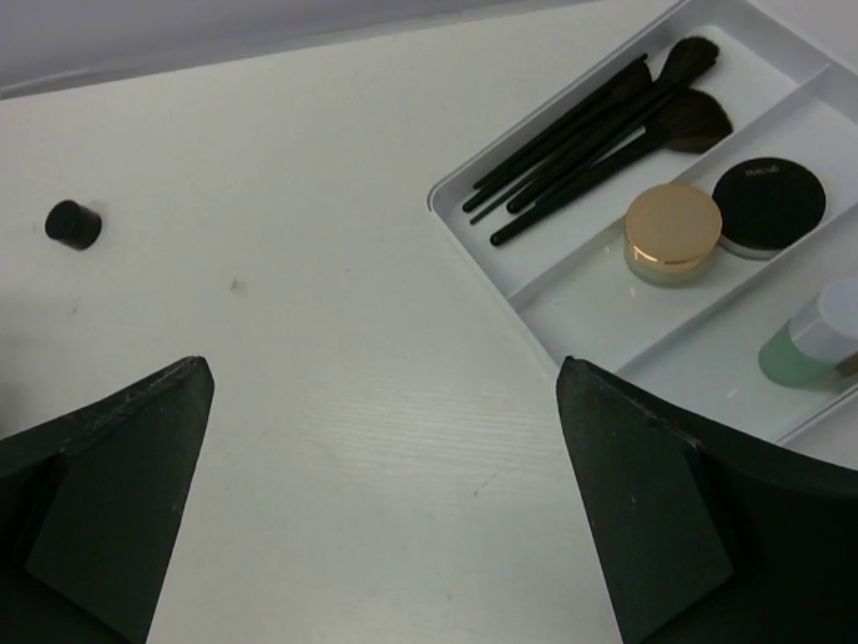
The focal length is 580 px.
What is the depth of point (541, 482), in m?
0.383
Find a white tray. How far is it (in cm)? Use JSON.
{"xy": [467, 223], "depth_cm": 45.8}
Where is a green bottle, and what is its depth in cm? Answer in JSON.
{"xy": [805, 341], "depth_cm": 28.2}
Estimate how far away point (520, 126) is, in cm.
43.2
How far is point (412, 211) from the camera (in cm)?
48.4
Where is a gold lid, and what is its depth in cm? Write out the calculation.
Location: (672, 228)
Edges: (673, 183), (673, 285)
Size in the image = 285 - 183 = 102 px
Actual size ≈ 6.6 cm
Depth = focal length · actual size / size in the image = 580 · 6.6 / 102 = 37.5 cm
